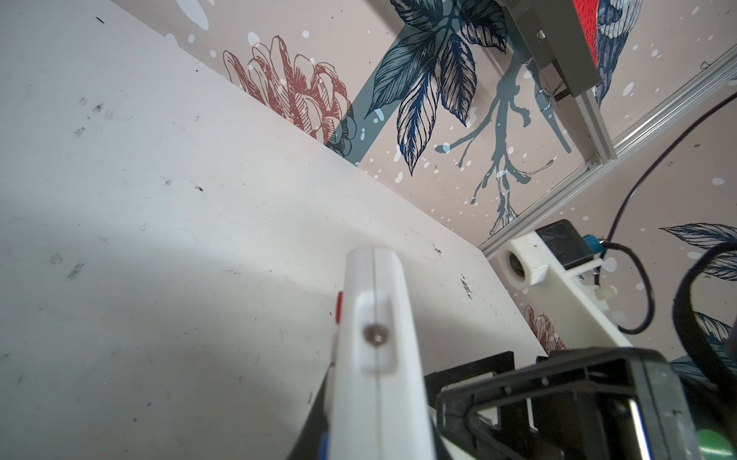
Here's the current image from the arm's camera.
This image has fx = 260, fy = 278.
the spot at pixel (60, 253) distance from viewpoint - 14 cm
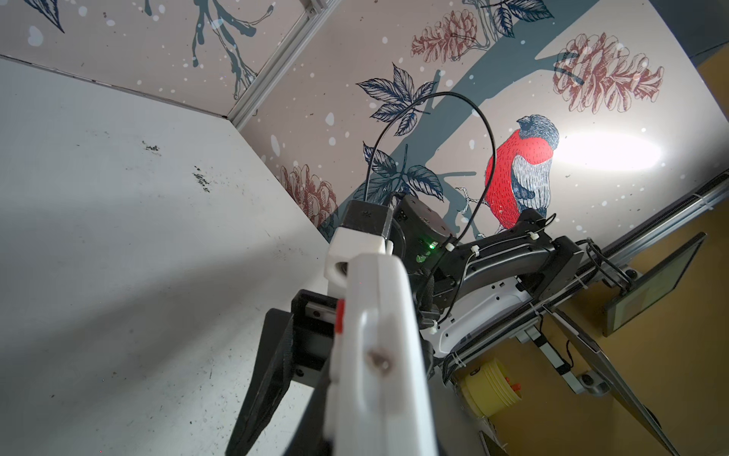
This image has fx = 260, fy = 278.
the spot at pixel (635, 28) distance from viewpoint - 58 cm
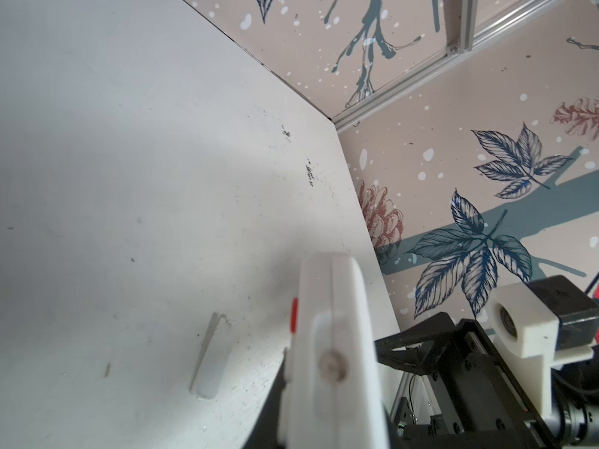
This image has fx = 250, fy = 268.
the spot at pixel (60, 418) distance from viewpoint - 16 cm
